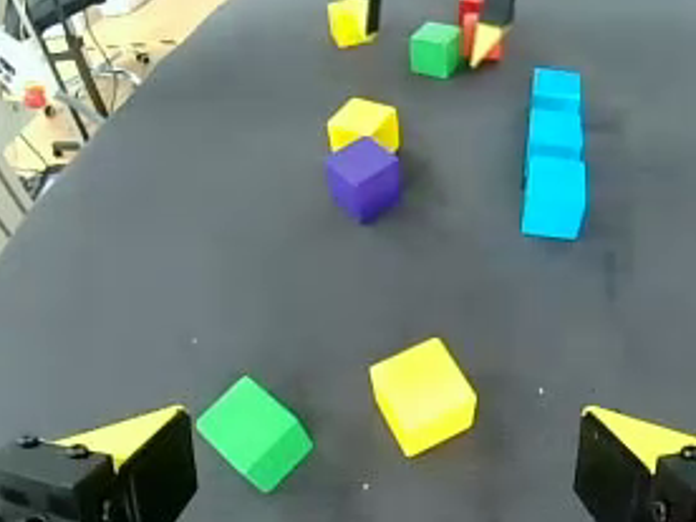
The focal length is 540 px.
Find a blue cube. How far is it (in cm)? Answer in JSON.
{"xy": [553, 197], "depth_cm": 25.8}
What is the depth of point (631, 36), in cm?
42.6
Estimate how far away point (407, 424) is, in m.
0.181
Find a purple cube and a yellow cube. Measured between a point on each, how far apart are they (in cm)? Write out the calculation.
Purple cube: pixel (364, 172), depth ≈ 27.3 cm
Yellow cube: pixel (424, 397), depth ≈ 18.6 cm
Gap in the image plane ≈ 9.4 cm
Depth gap = 27.3 − 18.6 = 8.7 cm
Straight-line distance = √(gap in the image plane² + depth gap²) = √(9.4² + 8.7²) = 12.8 cm
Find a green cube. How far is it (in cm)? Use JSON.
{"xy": [250, 429], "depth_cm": 18.0}
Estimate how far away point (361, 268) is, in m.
0.269
